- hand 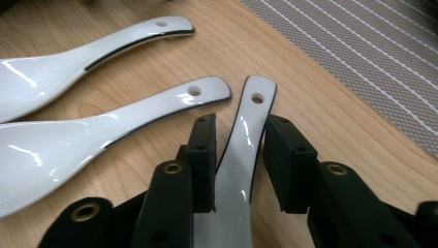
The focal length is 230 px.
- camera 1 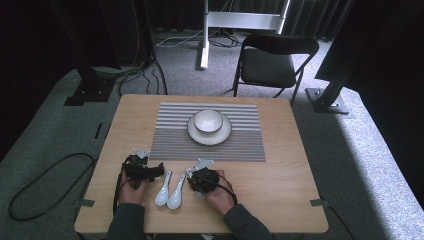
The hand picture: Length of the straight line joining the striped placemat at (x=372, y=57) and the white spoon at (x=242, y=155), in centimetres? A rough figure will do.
11 cm
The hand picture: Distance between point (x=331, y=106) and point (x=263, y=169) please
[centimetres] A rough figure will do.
6 cm
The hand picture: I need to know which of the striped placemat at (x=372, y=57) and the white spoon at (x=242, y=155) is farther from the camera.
the striped placemat
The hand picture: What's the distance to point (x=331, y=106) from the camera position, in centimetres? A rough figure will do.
12 cm
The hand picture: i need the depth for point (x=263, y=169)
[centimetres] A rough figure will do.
10 cm
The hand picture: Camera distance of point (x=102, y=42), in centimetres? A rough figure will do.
12 cm
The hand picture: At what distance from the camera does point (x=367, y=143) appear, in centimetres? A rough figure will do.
11 cm
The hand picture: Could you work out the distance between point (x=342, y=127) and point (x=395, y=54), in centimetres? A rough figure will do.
7 cm
